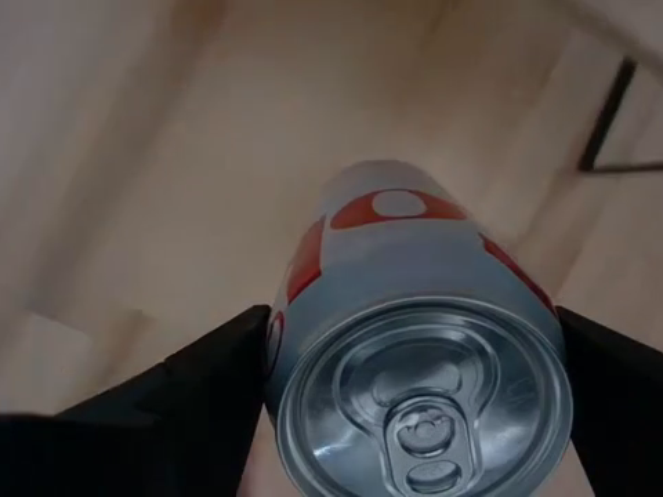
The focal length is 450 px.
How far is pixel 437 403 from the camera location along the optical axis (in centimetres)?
8.2

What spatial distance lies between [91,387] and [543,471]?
0.282m

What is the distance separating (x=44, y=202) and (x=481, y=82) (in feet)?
0.927

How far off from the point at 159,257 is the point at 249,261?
54 mm

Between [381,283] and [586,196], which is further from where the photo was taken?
[586,196]

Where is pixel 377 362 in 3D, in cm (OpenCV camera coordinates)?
(0.9, 2.1, 8.3)

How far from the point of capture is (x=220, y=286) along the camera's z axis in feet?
0.958

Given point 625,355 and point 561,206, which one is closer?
point 625,355

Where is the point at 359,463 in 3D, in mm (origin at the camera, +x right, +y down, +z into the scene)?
(6, 42, 87)

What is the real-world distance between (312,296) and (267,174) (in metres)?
0.208

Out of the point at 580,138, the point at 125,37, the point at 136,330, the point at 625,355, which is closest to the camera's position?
the point at 625,355

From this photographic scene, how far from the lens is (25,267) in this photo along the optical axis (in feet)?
0.898

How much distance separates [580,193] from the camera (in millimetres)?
321

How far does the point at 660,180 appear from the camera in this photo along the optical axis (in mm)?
331

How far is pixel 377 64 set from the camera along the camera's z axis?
0.941ft

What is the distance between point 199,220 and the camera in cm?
28.5

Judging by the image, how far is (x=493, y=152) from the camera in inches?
12.06
